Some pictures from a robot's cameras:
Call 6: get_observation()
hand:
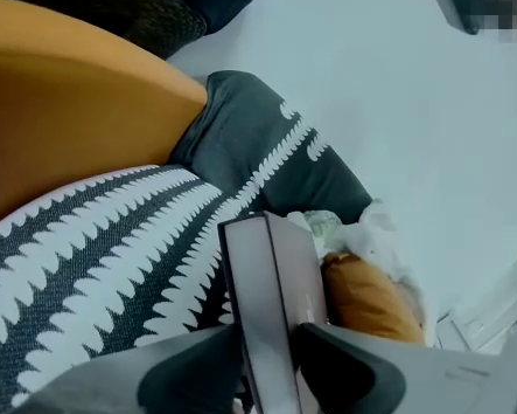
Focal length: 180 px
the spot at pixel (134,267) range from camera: 142 millimeters
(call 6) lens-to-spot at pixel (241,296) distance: 98 millimeters
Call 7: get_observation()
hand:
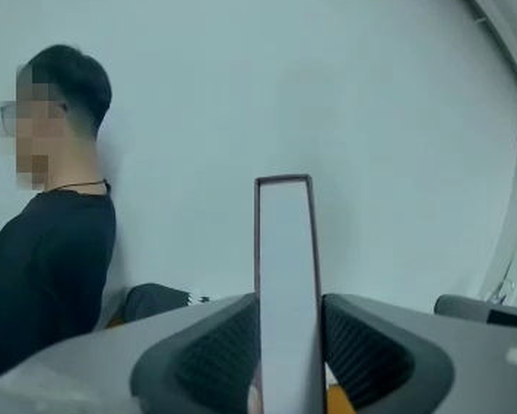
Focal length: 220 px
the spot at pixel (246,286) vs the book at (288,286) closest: the book at (288,286)
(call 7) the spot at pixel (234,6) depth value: 580 millimeters
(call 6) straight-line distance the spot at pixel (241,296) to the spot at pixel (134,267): 116 millimeters
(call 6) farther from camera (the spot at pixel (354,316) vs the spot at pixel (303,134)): the spot at pixel (303,134)
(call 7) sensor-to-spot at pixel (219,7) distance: 572 millimeters
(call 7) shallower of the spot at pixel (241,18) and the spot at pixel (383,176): the spot at pixel (241,18)
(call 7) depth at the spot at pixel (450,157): 903 millimeters
